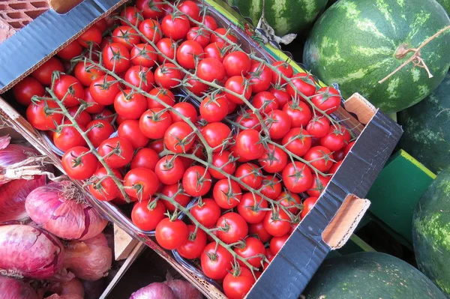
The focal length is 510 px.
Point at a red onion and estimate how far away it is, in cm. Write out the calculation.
Location: (64, 211)
Edges: (28, 194), (102, 230)
Size in the image = √((102 - 28)² + (230 - 194)²) = 82 px
Actual size ≈ 10.0 cm
Distance = focal length × actual size / size in the image = 510 × 10.0 / 82 = 62.2 cm
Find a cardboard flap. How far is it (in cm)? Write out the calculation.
Location: (345, 221)
Edges: (328, 245), (361, 198)
Size in the image = √((361 - 328)² + (245 - 198)²) = 57 px
Actual size ≈ 5.9 cm
Distance = focal length × actual size / size in the image = 510 × 5.9 / 57 = 52.8 cm
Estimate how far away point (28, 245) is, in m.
0.586
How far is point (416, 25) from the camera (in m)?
0.648
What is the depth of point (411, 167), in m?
0.723
